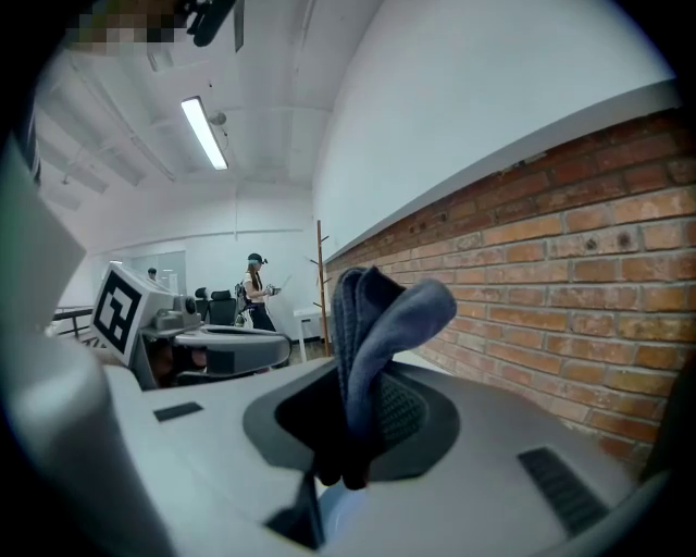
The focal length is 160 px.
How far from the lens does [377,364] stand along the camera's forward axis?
87mm

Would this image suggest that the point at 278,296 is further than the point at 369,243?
Yes

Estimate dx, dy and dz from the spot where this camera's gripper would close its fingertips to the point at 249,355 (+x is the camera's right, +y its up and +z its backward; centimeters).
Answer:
(-7.9, -1.3, -1.0)

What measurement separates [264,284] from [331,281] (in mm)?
1215

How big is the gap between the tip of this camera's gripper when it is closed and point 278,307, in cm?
298.5

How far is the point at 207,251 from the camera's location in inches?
92.91

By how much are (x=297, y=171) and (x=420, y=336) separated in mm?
3366

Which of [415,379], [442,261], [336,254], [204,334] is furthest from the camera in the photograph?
[336,254]

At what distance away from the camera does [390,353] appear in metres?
0.089

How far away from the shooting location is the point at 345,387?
9.0 cm

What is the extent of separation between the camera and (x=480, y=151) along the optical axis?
0.274 m

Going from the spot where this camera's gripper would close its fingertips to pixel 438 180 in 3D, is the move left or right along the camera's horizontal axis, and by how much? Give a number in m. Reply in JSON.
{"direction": "right", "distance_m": 0.263}

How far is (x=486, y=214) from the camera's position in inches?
16.27

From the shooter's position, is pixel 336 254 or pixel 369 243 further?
pixel 336 254

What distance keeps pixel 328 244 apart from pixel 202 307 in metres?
2.425

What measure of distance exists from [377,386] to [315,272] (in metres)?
3.009

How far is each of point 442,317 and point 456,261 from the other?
0.564 metres

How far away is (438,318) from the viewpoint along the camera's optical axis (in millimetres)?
93

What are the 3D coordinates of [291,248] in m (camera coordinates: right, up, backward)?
(-1.104, 0.504, -2.887)

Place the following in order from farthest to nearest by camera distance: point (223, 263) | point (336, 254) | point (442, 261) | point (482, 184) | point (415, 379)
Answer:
point (223, 263)
point (336, 254)
point (442, 261)
point (482, 184)
point (415, 379)

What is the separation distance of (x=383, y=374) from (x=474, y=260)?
22.17 inches

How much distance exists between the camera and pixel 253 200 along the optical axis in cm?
266.3

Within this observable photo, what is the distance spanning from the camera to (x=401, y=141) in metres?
0.530

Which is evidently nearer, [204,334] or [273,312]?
[204,334]

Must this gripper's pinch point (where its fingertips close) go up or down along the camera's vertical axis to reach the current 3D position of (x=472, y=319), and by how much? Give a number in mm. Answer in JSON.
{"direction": "down", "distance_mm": 97}

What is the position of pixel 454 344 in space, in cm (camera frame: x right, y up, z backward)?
(39.8, -26.7, -55.6)

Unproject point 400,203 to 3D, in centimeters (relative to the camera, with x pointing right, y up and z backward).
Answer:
(19.1, 28.4, -60.3)
